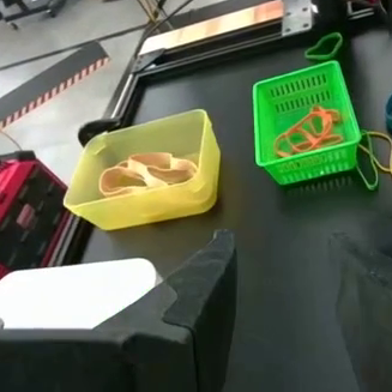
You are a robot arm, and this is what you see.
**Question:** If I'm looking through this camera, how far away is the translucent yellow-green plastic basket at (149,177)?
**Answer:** 0.503 m.

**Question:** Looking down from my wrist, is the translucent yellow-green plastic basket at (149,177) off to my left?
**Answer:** Yes.

